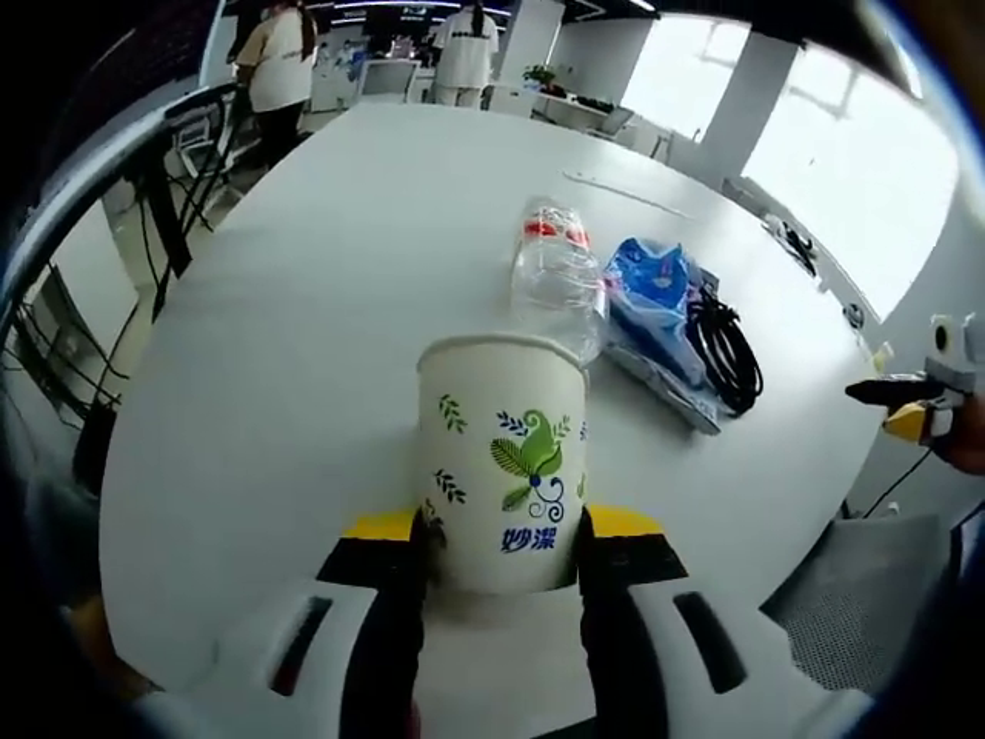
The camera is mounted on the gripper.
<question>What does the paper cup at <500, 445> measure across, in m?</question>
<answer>Just about 0.055 m.</answer>
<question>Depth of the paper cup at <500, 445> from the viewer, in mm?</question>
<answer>Approximately 91 mm.</answer>
